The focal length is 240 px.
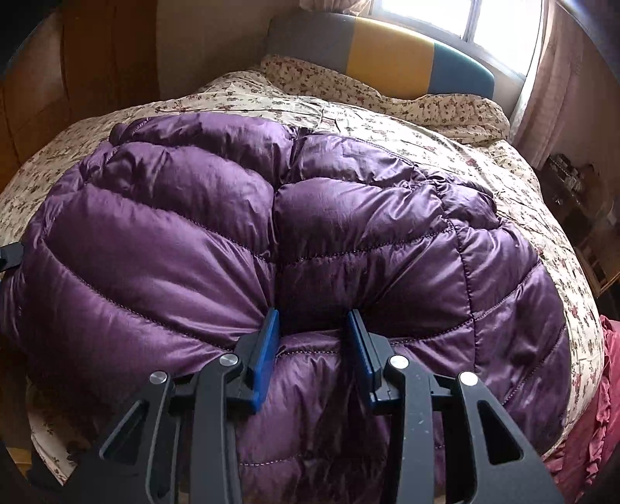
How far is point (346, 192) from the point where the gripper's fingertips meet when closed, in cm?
8.0

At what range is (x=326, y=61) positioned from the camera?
0.762m

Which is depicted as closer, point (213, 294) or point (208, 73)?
point (213, 294)

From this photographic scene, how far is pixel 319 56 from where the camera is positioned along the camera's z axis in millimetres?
751

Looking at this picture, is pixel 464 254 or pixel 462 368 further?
pixel 464 254

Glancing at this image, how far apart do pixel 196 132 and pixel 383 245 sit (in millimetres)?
154

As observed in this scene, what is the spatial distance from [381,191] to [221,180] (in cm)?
9.9

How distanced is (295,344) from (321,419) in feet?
0.129

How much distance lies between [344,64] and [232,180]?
3.386 ft

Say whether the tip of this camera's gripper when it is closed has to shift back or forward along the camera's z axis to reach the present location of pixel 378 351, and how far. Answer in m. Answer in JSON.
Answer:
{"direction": "back", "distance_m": 0.044}

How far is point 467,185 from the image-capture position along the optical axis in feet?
0.607

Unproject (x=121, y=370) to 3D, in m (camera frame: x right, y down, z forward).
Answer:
(-0.086, 0.051, 0.074)

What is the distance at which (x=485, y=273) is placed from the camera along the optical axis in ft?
0.382

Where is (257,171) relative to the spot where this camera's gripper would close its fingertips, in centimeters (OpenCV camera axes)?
(-3.5, -9.4, 1.8)

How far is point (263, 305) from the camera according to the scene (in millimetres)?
118

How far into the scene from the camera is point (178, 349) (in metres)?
0.087

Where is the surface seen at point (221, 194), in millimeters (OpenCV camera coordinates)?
(-49, -36, 123)

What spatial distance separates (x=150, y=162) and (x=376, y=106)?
0.974 metres

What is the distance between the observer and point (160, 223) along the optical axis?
0.107 m

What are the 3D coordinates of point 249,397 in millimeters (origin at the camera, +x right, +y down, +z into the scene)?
(-18, 42, 62)

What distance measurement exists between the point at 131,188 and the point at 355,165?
15.4cm

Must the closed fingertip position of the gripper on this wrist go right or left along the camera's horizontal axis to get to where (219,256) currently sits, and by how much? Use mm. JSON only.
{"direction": "left", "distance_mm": 46}

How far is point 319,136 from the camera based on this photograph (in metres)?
0.184

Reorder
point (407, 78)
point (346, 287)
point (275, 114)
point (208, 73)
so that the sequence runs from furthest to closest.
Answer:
point (208, 73) > point (407, 78) > point (275, 114) > point (346, 287)

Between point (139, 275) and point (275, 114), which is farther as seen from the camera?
point (275, 114)

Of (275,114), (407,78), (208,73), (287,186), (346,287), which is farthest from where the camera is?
(208,73)

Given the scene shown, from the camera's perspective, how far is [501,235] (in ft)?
0.443
